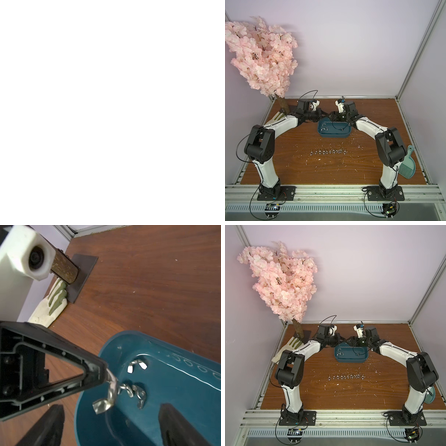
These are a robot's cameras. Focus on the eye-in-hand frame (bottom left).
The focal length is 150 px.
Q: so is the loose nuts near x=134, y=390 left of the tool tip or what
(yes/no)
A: no
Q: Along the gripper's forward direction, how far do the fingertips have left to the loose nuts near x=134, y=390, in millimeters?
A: roughly 105 mm
